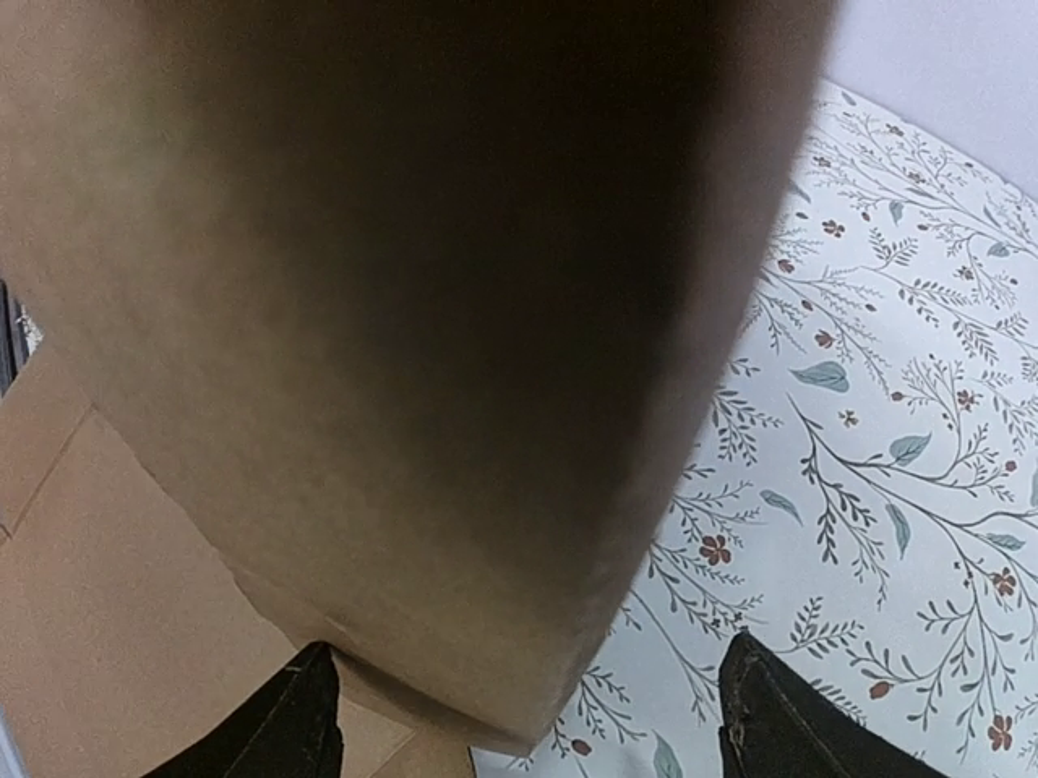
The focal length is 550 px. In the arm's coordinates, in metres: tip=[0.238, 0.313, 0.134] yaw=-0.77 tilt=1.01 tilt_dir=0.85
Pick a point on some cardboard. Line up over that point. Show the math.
Cardboard: at (120, 692)
Where the gripper would land: (553, 687)
Gap right in the image ≈ -0.214 m
Gap up in the image ≈ -0.025 m
Image right, in the arm's axes = (cos(yaw), sin(yaw)) = (cos(-0.77), sin(-0.77)) = (0.718, -0.696)
Image up, in the arm's axes = (-sin(yaw), cos(yaw)) = (0.696, 0.718)
Move = gap right · image right + gap up · image up = -0.214 · (0.718, -0.696) + (-0.025) · (0.696, 0.718) = (-0.171, 0.131) m
Target = tip + move = (0.238, 0.313) + (-0.171, 0.131) = (0.067, 0.444) m
Distance to move = √((-0.171)² + 0.131²) = 0.215 m
Lined up already (within 0.02 m)? 0.215 ≥ 0.02, so no
